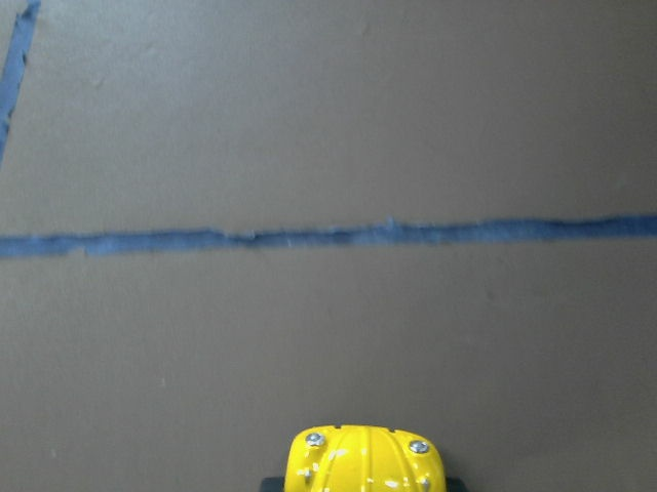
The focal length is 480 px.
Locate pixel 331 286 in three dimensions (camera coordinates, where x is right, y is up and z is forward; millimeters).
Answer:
(1, -15, 185)

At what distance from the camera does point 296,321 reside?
0.591ft

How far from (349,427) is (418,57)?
16.9cm

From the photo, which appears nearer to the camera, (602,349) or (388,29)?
(602,349)

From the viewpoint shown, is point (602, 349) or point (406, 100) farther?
point (406, 100)

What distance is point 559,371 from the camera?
0.563 ft

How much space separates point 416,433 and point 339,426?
32mm

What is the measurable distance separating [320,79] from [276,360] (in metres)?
0.129

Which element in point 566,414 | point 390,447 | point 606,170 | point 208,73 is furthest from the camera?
point 208,73

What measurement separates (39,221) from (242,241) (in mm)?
85

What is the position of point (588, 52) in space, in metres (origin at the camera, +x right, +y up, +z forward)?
(0.122, 0.092, 0.224)

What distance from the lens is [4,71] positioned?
22.6 centimetres

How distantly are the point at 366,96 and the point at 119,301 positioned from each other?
0.137m

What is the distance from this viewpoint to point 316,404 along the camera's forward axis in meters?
0.169

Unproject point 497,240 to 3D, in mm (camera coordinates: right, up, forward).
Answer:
(67, 3, 190)

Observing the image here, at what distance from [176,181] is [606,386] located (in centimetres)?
18.4

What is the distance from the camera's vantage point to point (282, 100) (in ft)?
0.712

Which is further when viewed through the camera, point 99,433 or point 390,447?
point 99,433

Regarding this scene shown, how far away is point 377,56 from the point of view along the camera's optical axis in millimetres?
225

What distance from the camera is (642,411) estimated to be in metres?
0.166

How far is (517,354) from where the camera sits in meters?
0.174

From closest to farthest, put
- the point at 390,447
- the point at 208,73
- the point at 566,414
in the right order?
the point at 390,447
the point at 566,414
the point at 208,73

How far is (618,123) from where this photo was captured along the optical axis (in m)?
0.209
